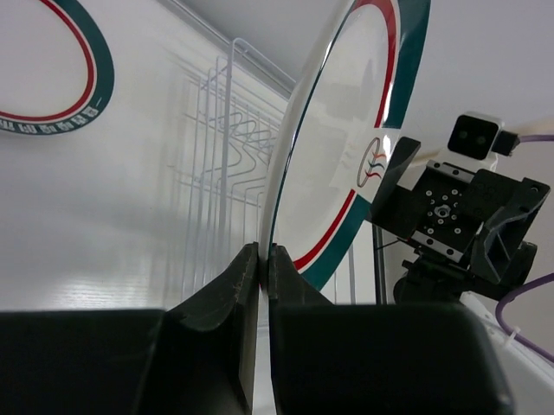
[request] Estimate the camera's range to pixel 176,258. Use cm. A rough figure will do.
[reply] 46
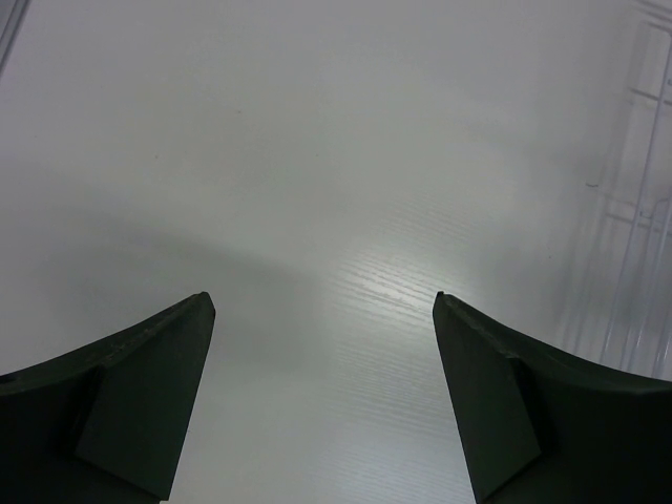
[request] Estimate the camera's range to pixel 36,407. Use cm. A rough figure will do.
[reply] 6
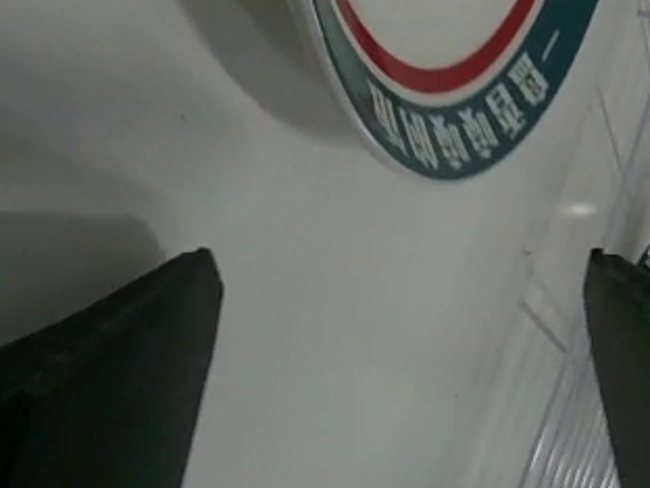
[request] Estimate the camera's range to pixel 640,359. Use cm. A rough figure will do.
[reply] 11
